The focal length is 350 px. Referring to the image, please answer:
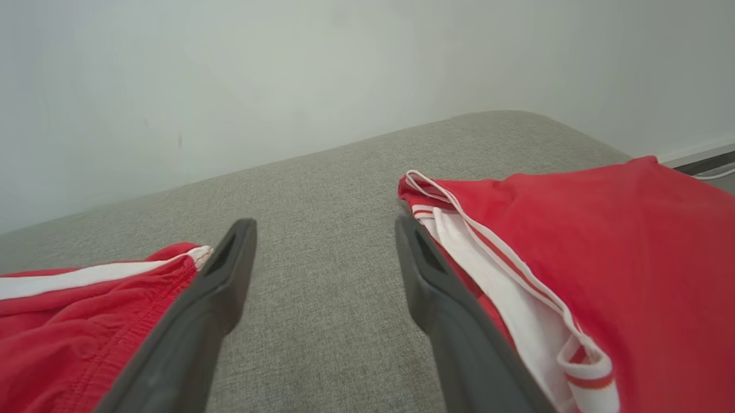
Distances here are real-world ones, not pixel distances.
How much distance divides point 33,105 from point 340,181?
1.437 feet

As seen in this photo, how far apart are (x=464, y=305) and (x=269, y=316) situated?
14.5 cm

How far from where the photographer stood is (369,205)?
271 mm

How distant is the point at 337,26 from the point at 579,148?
0.32 meters

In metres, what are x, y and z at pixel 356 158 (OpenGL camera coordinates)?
(-0.012, 0.049, -0.352)

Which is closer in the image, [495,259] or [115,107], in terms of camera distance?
[495,259]

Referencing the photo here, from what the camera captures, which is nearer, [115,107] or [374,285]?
[374,285]

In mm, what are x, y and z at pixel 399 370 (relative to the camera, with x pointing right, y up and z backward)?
(14, -76, -167)

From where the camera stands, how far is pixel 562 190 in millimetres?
225

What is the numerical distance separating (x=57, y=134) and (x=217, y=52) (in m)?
0.25

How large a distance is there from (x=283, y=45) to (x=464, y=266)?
39.5cm

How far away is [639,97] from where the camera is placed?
0.62 meters

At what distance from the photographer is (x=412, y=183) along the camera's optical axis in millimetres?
239

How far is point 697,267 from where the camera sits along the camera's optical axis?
168mm

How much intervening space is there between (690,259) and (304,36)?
1.451 ft

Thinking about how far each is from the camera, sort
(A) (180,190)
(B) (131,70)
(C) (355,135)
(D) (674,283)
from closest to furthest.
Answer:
(D) (674,283)
(A) (180,190)
(B) (131,70)
(C) (355,135)

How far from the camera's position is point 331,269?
0.22 m

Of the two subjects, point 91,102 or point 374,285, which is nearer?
point 374,285

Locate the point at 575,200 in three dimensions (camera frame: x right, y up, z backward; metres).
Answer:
(0.122, 0.004, -0.214)

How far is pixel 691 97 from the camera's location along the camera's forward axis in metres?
0.65

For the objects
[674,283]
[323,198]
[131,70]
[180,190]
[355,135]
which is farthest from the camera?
[355,135]

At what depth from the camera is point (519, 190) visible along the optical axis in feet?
0.74

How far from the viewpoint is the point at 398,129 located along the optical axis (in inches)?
21.76
